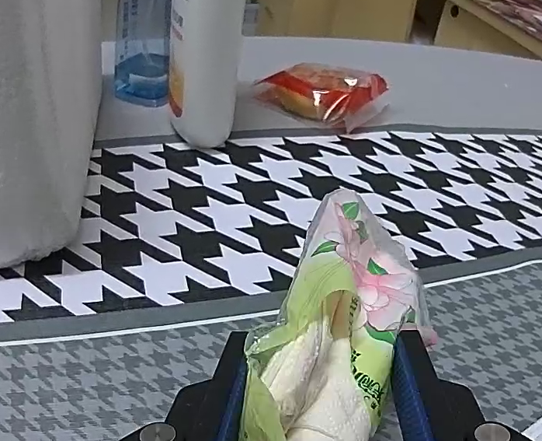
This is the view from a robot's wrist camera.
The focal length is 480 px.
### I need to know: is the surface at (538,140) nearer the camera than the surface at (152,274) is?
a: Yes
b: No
b

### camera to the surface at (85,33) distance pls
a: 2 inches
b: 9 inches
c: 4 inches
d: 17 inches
b

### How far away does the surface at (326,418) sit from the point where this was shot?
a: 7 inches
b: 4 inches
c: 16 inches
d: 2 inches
b

